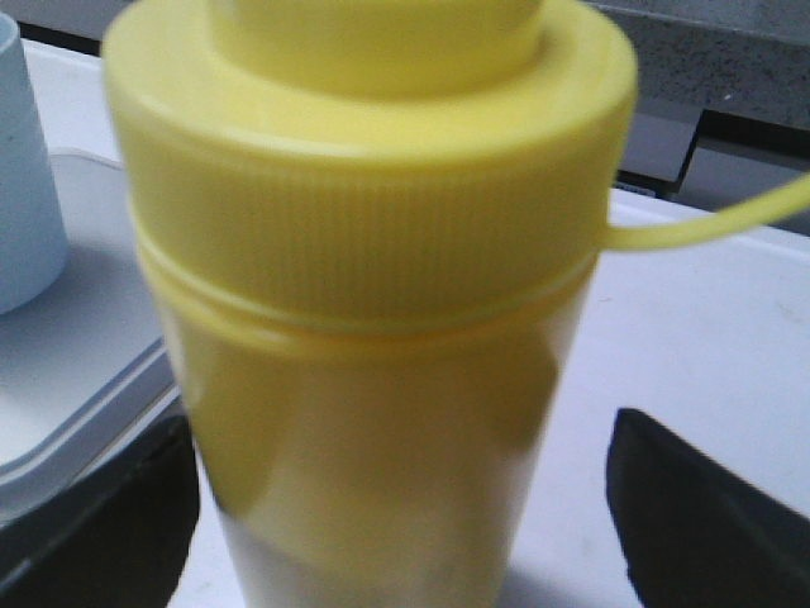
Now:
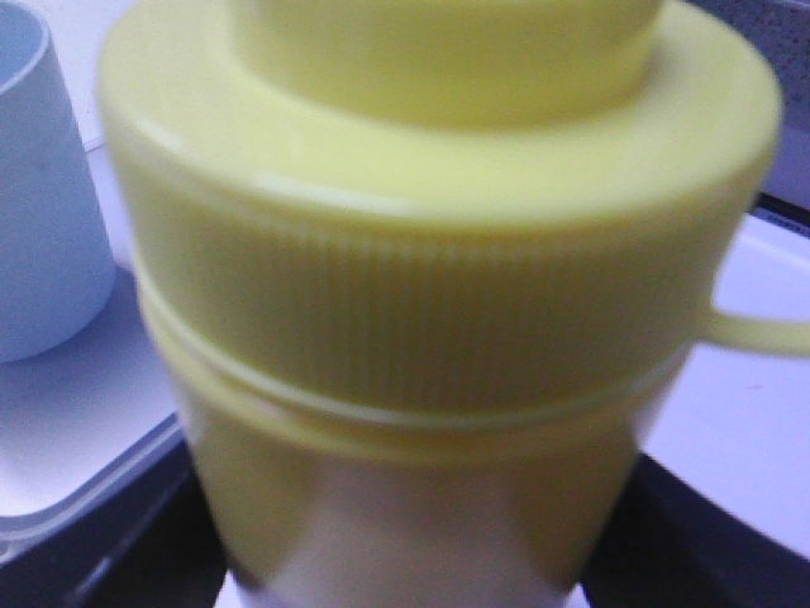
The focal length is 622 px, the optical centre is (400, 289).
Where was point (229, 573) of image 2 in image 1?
on the gripper
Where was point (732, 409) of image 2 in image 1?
[587, 318]
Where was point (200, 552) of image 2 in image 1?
on the gripper
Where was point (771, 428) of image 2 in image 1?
[618, 326]
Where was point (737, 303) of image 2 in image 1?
hidden
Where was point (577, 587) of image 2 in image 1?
on the gripper
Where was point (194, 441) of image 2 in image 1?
on the gripper
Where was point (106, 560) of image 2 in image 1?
on the gripper
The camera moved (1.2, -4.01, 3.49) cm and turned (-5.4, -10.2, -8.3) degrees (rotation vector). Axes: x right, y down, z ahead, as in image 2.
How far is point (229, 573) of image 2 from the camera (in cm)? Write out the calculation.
Match in image 1: it moves with the camera, so can't triangulate
Estimated depth ≈ 7.2 cm
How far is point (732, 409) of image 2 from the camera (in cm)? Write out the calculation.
Match in image 1: (587, 318)
Lens distortion: small
Without the rotation = (587, 318) rotated by (5.4, 10.2, 8.3) degrees = (713, 296)
Disparity in y = 296 − 409 = -113 px
Pixels from centre = 296 − 289 = 7 px
Depth = (focal length × move down − pixels from centre × move ahead) ÷ disparity = (622 × (-4.01) − 7 × 3.49) ÷ (-113) = (-2494.22 − 24.43) ÷ (-113) = -2518.65 ÷ (-113) = 22.3 cm
